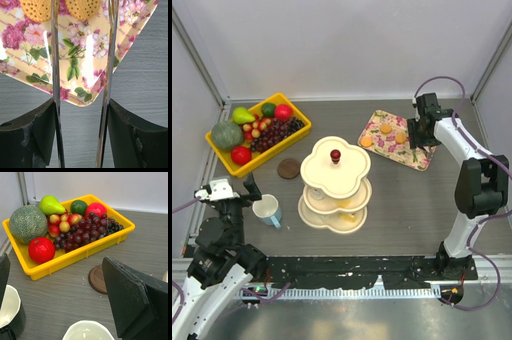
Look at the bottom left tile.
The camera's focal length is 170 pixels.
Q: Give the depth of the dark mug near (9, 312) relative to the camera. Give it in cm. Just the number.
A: 32.5
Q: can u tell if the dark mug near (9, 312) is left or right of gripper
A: left
